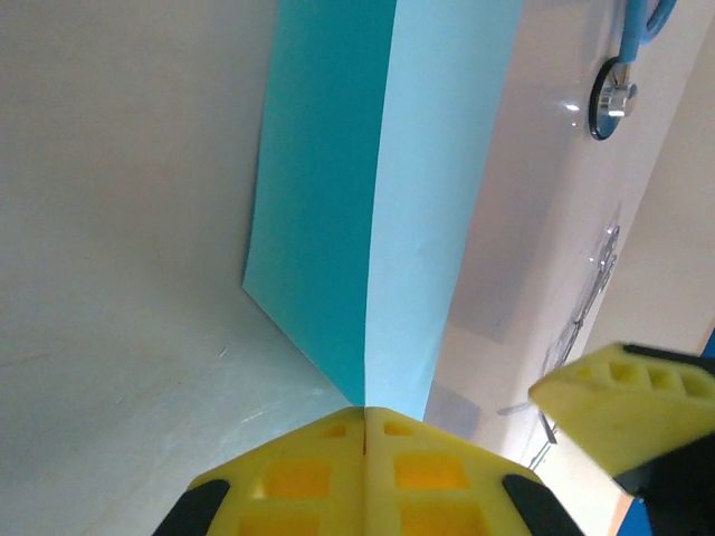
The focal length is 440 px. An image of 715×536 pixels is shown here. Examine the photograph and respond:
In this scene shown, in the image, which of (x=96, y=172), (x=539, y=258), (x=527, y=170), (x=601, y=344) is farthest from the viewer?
(x=601, y=344)

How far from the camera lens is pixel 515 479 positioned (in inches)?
2.45

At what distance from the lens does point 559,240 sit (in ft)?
0.982

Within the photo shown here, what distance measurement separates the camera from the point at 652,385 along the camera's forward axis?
0.158 m

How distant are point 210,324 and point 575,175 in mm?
259

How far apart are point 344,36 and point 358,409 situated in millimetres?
76

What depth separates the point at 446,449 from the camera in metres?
0.071

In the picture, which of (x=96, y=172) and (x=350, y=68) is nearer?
(x=96, y=172)

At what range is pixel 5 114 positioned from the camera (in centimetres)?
5.6

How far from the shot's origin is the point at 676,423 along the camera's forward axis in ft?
0.504

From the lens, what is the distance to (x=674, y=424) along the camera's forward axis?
0.154 m

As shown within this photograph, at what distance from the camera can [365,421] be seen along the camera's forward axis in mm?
83

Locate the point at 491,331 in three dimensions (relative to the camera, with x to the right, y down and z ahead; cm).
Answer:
(7.5, 3.6, 24.8)

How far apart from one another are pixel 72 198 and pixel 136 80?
2.0 cm

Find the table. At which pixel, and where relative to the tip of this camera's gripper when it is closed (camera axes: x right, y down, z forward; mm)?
[112, 223], offset (-41, -42, -23)

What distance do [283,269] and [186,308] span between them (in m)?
0.022

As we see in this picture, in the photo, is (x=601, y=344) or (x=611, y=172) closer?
(x=611, y=172)

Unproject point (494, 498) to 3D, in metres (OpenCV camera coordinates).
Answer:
(0.018, 0.031, 0.058)
